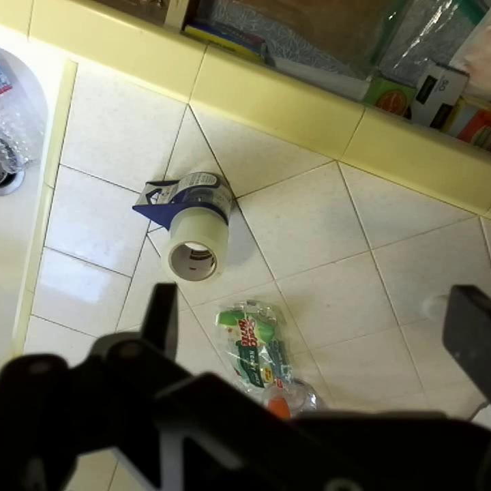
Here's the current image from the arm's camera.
required jaw opening for the Scotch-Brite package: 6.9 centimetres.
distance from camera to the Scotch-Brite package: 57.1 centimetres.
